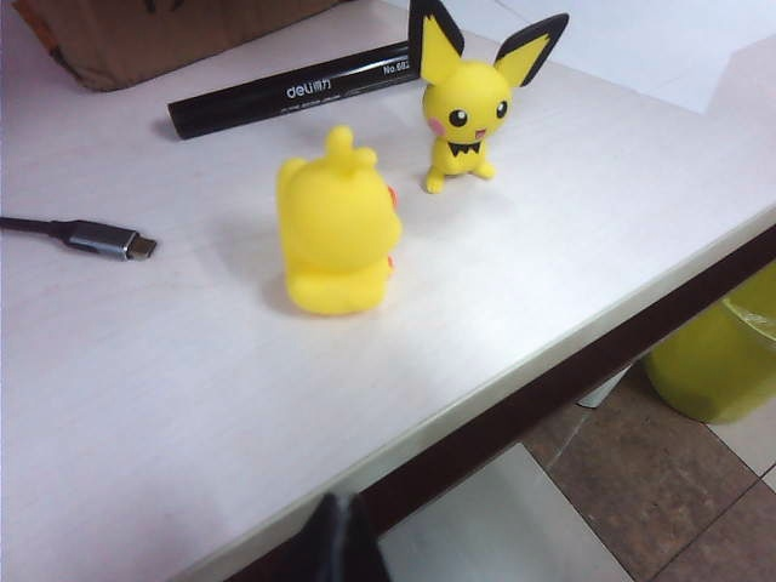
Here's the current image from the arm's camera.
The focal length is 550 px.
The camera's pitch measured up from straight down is 37 degrees.
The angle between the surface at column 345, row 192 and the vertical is 50 degrees.
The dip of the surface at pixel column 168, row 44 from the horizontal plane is 86 degrees.
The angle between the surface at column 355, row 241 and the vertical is 23 degrees.
